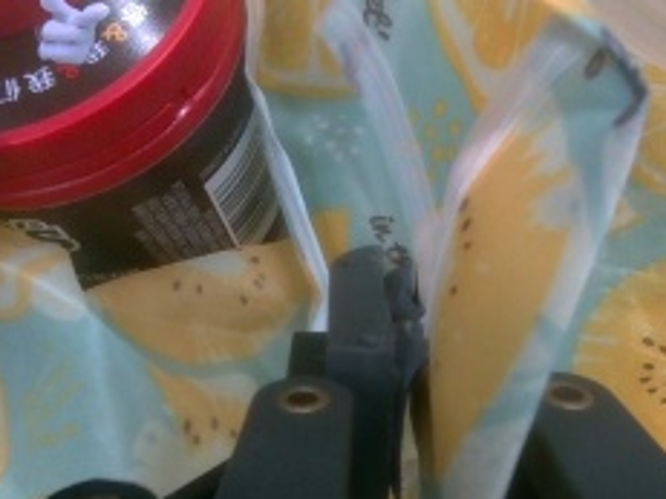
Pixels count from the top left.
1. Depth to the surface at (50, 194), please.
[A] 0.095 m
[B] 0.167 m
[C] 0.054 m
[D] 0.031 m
[A]
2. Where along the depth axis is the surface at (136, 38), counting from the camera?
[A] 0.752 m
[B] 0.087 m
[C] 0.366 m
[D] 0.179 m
[B]
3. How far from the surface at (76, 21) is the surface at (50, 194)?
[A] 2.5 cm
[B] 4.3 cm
[A]
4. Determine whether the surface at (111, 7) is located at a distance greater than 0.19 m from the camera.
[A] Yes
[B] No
[B]
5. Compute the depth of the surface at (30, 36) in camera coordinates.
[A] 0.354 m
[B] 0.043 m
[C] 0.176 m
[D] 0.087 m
[D]
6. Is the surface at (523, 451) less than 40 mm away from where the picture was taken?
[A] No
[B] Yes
[A]
